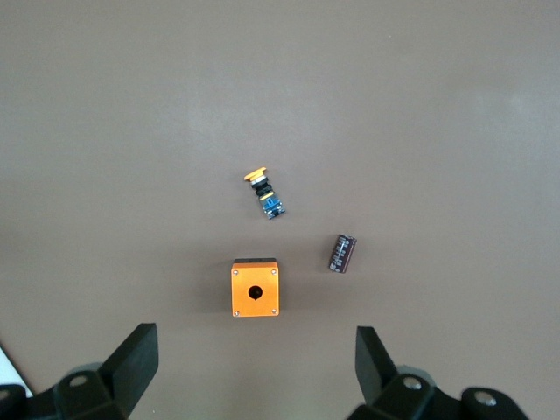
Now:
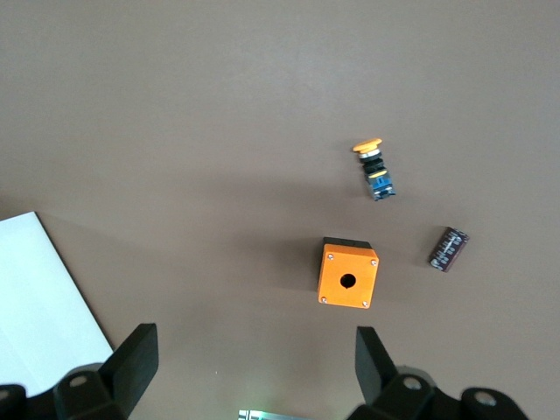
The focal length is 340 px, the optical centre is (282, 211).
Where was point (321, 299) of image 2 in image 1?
[235, 313]
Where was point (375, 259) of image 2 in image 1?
[275, 269]
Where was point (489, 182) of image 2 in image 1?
[363, 192]
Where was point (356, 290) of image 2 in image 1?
[264, 300]
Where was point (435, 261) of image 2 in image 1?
[332, 265]
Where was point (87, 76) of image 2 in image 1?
[0, 144]
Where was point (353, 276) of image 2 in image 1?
[258, 288]
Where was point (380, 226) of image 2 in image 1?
[281, 242]
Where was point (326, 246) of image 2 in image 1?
[234, 265]
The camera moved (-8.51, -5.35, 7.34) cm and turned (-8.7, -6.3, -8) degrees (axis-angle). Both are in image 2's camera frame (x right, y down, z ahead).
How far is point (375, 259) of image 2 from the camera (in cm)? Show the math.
Match in image 1: (275, 269)
Lens distortion: small
Corrected for the turn = (275, 269) rotated by (8.7, 6.3, 8) degrees = (308, 218)
Disparity in x = 308 - 375 = -67 px
Pixels from centre = 308 - 282 = 26 px
Depth = (focal length × move right - pixels from centre × move ahead) / disparity = (340 × (-8.51) - 26 × 7.34) / (-67) = (-2893.4 - 190.84) / (-67) = -3084.24 / (-67) = 46.0 cm
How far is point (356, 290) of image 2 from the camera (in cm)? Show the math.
Match in image 1: (264, 300)
Lens distortion: small
Corrected for the turn = (264, 300) rotated by (8.7, 6.3, 8) degrees = (293, 246)
Disparity in x = 293 - 356 = -63 px
Pixels from centre = 293 - 282 = 11 px
Depth = (focal length × move right - pixels from centre × move ahead) / disparity = (340 × (-8.51) - 11 × 7.34) / (-63) = (-2893.4 - 80.74) / (-63) = -2974.14 / (-63) = 47.2 cm
